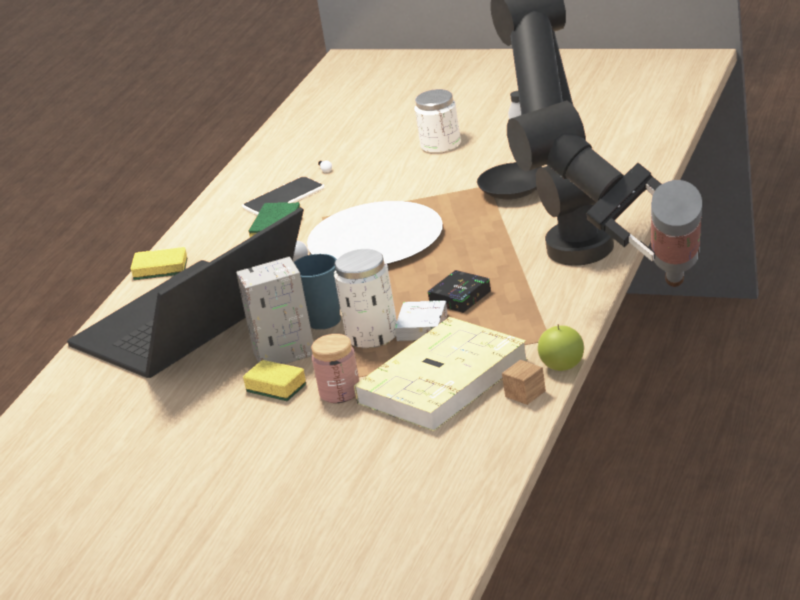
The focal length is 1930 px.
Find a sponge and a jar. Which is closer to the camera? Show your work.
Sponge: at (159, 263), depth ≈ 355.7 cm
Jar: at (335, 368), depth ≈ 305.4 cm
Depths: 305.4 < 355.7
Closer: jar
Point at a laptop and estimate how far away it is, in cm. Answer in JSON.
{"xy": [185, 306], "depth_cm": 318.4}
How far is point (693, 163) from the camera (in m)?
4.26
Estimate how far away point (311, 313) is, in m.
3.29
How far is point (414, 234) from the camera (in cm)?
355.3
